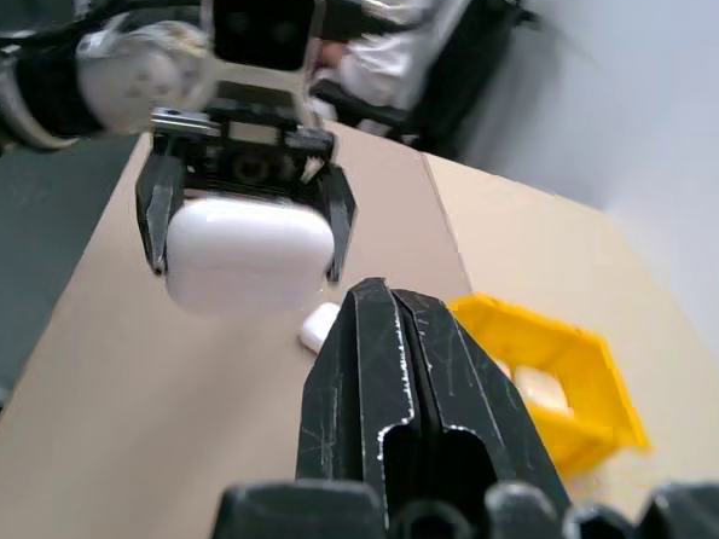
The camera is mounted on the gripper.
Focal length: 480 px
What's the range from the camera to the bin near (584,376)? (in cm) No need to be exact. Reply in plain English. The estimated depth of the bin near (584,376) from the camera is 45 cm.
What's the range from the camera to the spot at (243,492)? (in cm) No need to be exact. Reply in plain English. The estimated depth of the spot at (243,492) from the camera is 5 cm.
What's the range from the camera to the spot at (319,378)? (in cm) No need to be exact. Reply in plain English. The estimated depth of the spot at (319,378) from the camera is 7 cm.
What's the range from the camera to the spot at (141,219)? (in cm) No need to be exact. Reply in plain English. The estimated depth of the spot at (141,219) from the camera is 15 cm.
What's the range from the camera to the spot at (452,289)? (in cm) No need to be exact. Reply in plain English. The estimated depth of the spot at (452,289) from the camera is 54 cm.
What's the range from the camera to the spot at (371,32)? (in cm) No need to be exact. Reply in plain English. The estimated depth of the spot at (371,32) from the camera is 21 cm.
